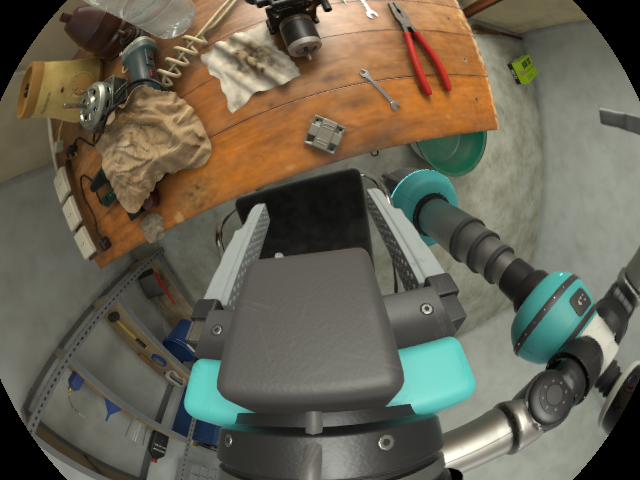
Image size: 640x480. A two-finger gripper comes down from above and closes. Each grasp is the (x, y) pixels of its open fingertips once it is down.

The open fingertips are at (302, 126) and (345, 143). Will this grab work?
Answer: Yes

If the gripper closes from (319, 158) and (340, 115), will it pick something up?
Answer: Yes

